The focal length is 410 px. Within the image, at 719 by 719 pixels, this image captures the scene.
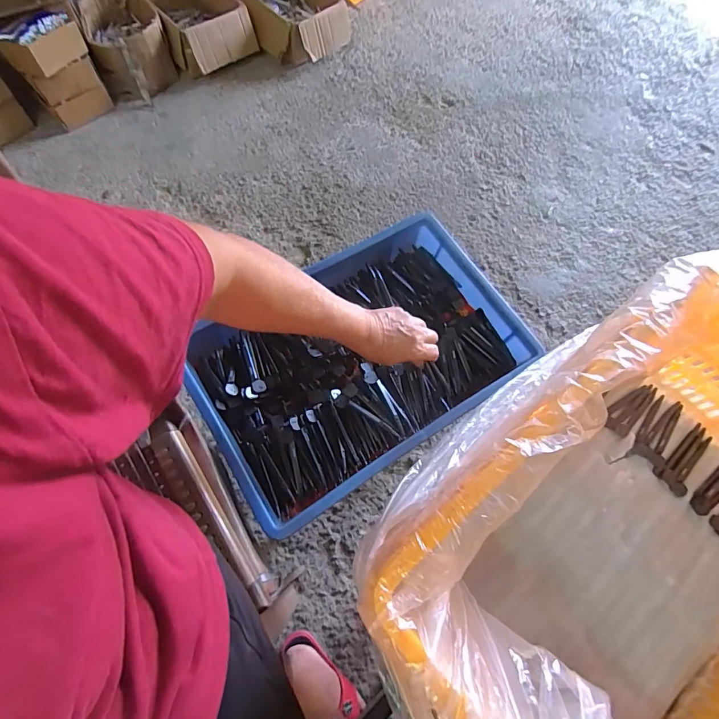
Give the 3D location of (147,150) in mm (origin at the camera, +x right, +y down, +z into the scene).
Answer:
(-577, -571, 1130)

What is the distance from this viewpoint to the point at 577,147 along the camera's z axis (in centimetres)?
121.8

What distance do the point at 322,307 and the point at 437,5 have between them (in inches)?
61.57

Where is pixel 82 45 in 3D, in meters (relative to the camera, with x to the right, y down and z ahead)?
(-0.679, -0.769, 1.015)

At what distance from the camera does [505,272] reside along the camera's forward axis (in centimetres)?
106.6

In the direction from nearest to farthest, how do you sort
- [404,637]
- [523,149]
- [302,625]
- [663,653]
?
[404,637]
[663,653]
[302,625]
[523,149]

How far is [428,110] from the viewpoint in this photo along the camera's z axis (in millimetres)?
1258

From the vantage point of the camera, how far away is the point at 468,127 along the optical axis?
1.241 metres

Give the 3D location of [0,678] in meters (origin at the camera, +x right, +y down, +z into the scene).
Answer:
(-0.141, 0.125, 0.162)

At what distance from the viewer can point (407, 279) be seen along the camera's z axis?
2.064ft

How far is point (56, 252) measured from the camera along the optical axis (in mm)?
176

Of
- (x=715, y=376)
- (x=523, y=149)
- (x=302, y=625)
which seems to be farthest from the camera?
(x=523, y=149)

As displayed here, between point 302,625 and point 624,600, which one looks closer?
point 624,600

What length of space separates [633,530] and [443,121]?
119.3cm

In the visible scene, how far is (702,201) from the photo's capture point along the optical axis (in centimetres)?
115.4

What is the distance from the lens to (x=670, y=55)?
134.6 centimetres

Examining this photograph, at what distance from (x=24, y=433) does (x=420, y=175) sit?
46.40 inches

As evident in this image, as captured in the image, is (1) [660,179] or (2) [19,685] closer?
(2) [19,685]

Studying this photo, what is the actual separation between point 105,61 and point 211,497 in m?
1.244

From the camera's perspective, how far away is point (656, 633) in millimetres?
445

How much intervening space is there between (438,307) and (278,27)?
3.602 ft

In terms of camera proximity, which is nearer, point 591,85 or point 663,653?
point 663,653

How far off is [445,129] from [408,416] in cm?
102.9
